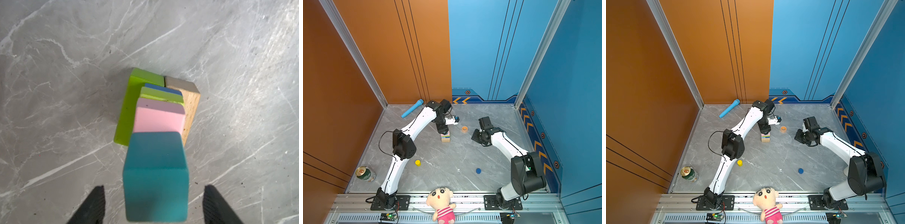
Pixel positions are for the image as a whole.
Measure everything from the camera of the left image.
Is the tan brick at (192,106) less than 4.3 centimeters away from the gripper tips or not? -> No.
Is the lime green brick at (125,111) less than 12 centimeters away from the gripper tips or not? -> Yes.
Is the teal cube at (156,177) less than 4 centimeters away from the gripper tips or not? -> Yes.
